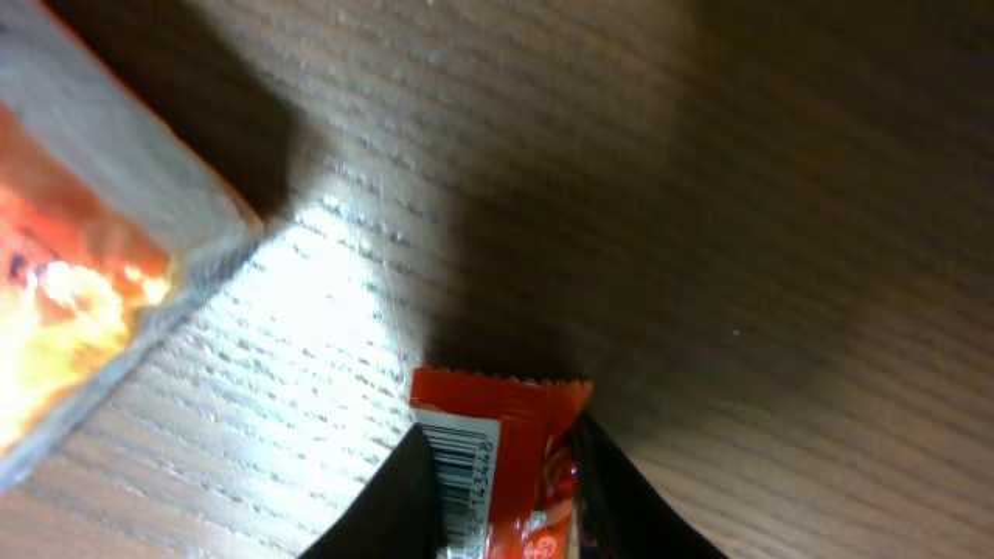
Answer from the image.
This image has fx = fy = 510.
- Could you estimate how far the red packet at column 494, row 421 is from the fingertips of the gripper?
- 0.7 in
